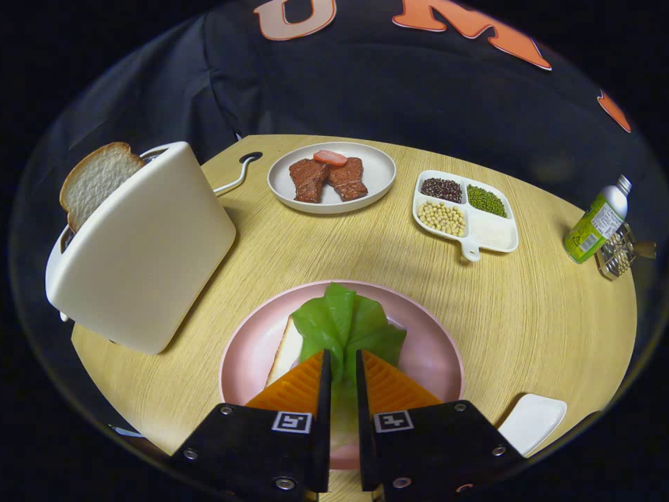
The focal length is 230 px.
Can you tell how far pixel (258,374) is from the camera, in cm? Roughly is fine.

Looks like 17 centimetres.

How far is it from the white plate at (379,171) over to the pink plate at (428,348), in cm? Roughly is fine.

Looks like 31 centimetres.

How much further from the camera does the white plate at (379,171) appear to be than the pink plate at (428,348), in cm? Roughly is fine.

The white plate at (379,171) sits 18 centimetres further back.

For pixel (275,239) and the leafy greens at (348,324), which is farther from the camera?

I'd go with pixel (275,239).

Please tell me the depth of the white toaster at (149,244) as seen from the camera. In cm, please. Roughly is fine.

Estimated at 15 centimetres.

